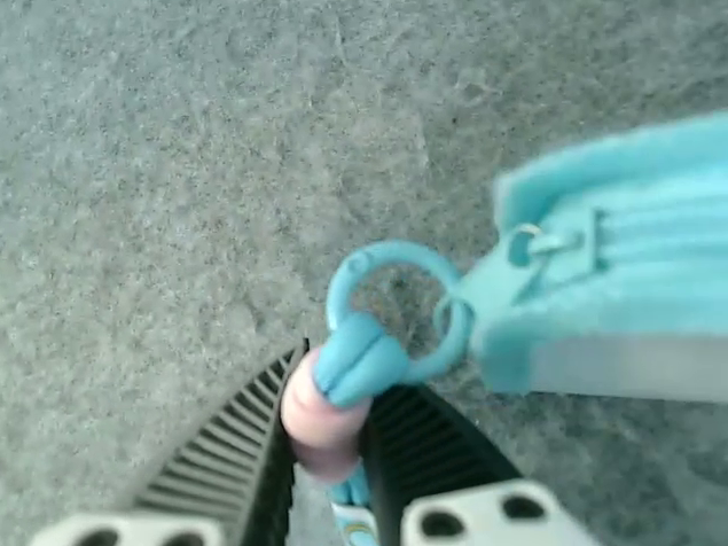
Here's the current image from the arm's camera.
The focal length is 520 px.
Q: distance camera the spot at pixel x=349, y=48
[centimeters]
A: 18
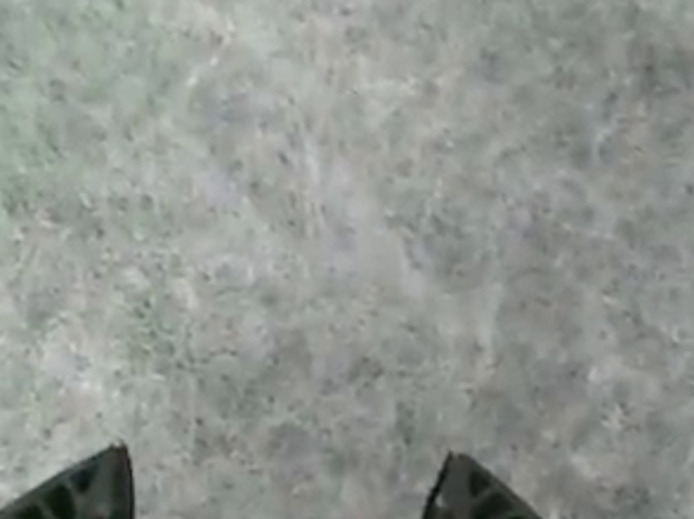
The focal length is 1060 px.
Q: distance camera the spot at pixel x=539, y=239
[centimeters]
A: 18
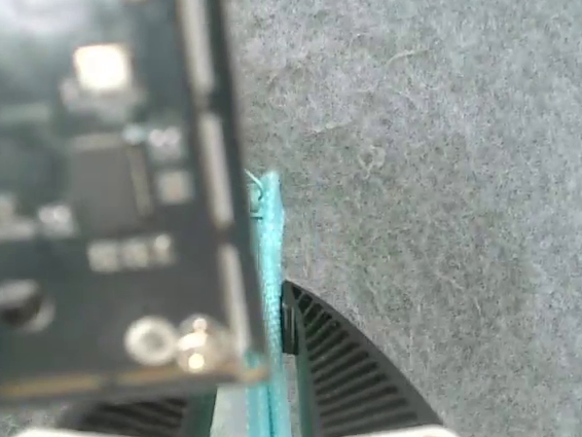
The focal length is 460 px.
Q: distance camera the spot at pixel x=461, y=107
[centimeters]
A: 25
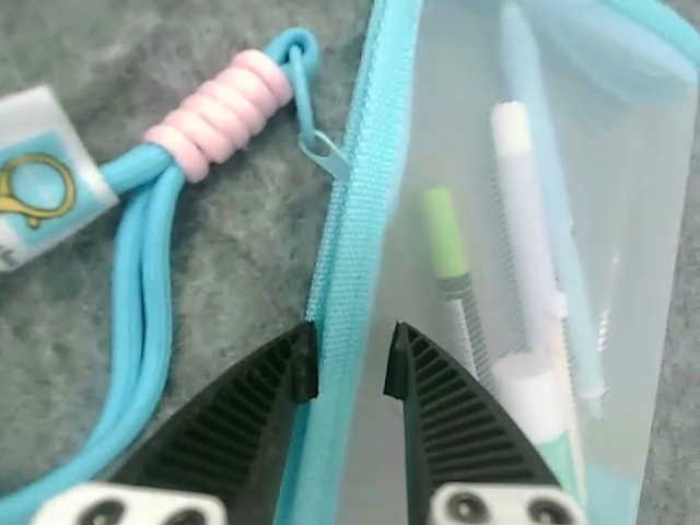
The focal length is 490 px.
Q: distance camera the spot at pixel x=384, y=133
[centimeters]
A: 13
